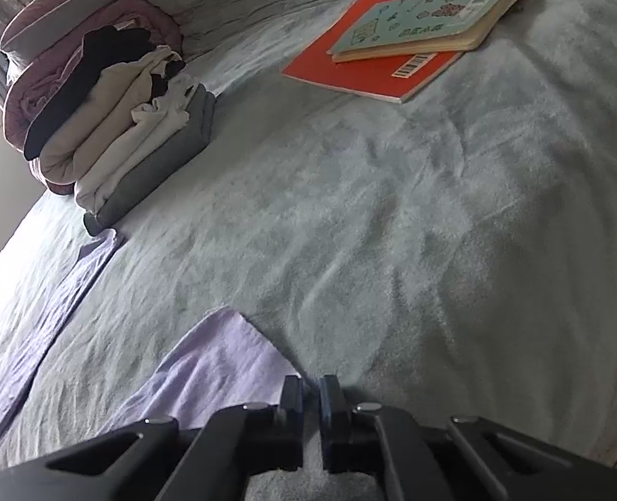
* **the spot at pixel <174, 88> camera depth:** 499 millimeters
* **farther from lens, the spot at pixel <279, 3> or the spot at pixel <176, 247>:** The spot at pixel <279, 3>
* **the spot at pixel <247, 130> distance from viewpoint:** 407 millimeters
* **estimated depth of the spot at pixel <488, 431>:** 79 millimeters
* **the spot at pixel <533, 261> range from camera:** 148 millimeters
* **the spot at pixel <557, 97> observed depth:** 183 millimeters
